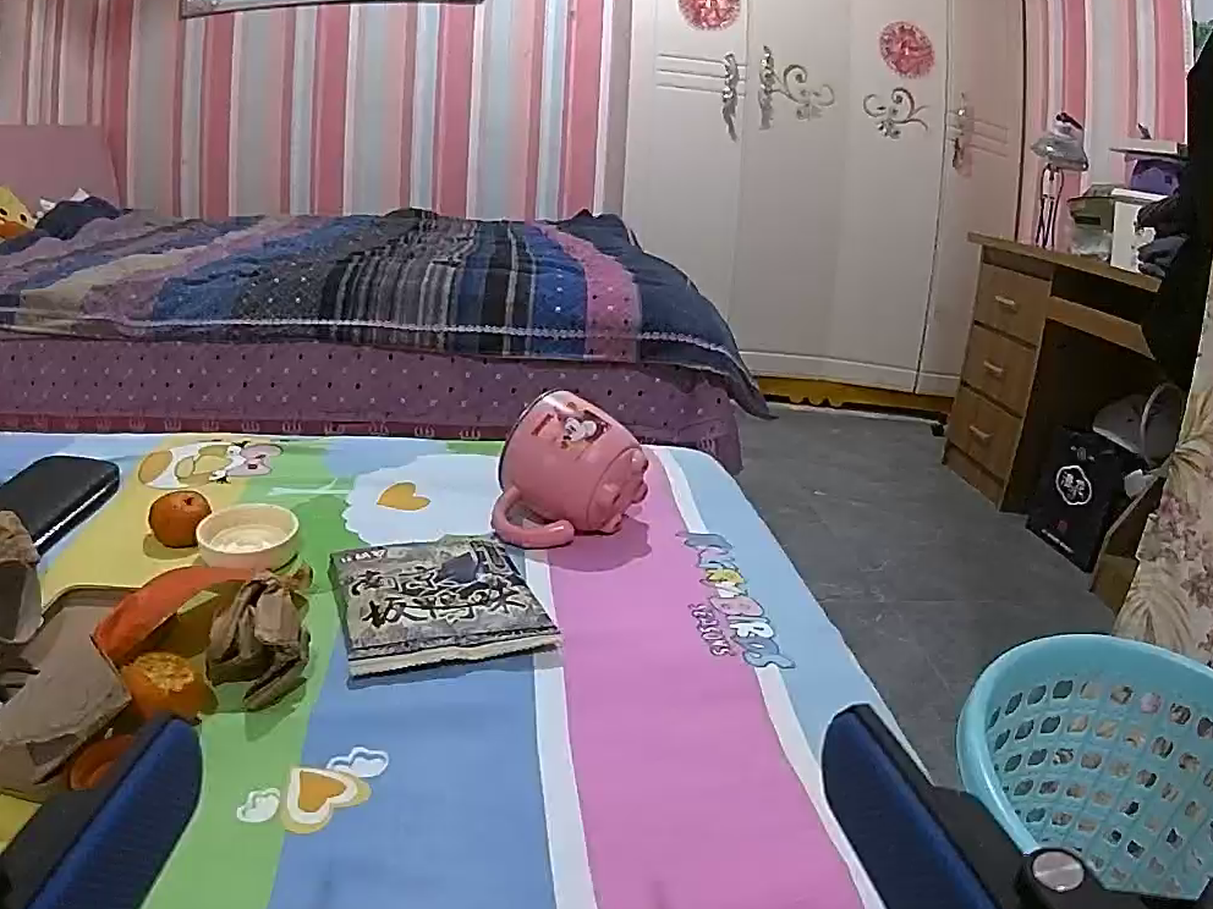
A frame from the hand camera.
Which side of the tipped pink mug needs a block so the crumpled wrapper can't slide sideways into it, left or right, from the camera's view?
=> left
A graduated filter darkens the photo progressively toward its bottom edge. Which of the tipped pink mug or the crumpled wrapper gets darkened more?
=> the crumpled wrapper
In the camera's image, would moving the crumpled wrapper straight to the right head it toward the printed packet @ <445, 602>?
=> yes
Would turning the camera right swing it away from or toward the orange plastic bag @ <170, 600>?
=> away from
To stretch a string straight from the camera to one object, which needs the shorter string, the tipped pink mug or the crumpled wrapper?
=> the crumpled wrapper
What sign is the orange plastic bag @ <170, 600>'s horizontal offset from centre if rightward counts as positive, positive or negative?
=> negative
